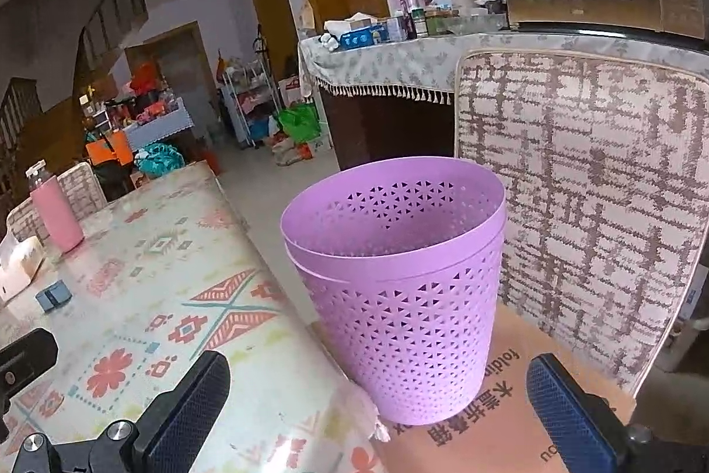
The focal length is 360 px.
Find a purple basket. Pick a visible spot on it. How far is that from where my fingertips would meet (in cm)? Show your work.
Where the fingertips would meet: pixel (380, 349), depth: about 12.9 cm
Purple basket: pixel (401, 317), depth: about 27.4 cm
Ahead = object depth - fingertip depth = 27.4 - 12.9 = 14.5 cm
Right of the fingertips: about 1.7 cm
Down from the fingertips: about 1.5 cm
Straight-line distance = sqrt(ahead^2 + right^2 + down^2) = sqrt(14.5^2 + 1.7^2 + 1.5^2) = 14.7 cm
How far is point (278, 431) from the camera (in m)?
0.169
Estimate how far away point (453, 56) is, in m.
0.872
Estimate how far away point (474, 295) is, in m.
0.285
